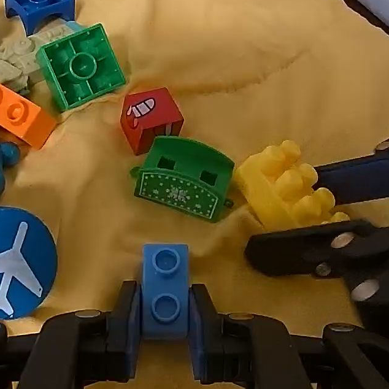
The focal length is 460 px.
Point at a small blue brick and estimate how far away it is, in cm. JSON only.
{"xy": [165, 286], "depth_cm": 14.3}
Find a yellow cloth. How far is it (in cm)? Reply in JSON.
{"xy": [256, 32], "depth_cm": 25.1}
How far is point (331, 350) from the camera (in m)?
0.086
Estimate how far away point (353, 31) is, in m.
0.270
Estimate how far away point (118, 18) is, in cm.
24.4
